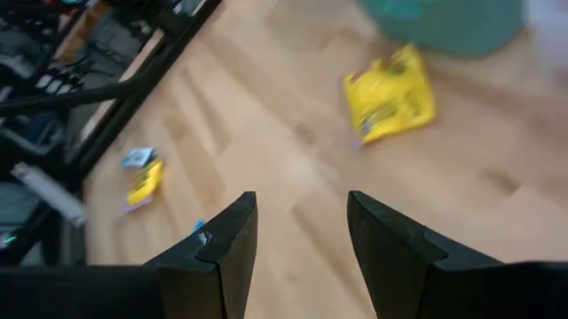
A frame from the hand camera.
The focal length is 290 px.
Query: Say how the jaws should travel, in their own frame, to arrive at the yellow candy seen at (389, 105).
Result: 7.3 cm right, 1.4 cm up and 13.1 cm forward.
